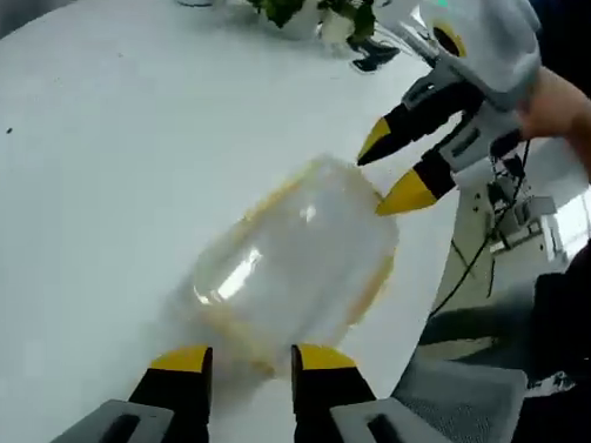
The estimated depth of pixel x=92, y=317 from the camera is 5.7 in.
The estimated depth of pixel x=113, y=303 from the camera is 6.3 in.
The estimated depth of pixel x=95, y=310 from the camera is 5.9 in.
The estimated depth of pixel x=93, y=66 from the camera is 9.3 in.
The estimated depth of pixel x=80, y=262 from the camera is 6.2 in.
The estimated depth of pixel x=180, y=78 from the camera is 11.3 in.
